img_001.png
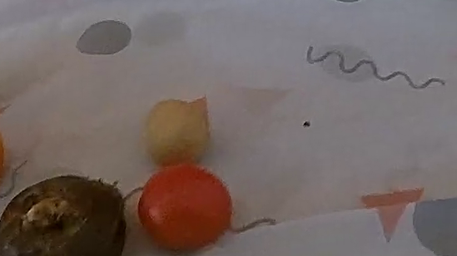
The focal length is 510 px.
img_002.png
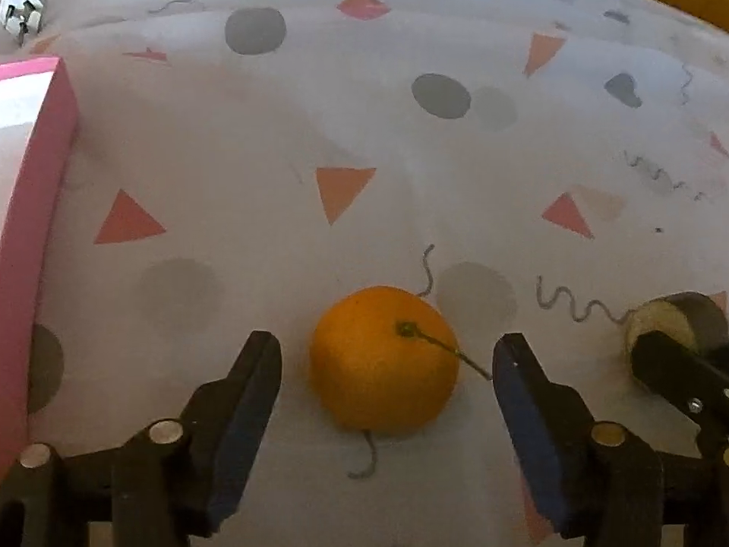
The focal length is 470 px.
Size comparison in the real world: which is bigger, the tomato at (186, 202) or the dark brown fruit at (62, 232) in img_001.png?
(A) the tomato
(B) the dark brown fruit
B
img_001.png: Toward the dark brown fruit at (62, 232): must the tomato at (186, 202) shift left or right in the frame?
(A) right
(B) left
B
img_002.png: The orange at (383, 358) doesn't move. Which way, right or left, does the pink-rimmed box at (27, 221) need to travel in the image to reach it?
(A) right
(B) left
A
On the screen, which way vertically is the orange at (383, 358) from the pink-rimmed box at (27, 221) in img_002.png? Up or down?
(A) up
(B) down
B
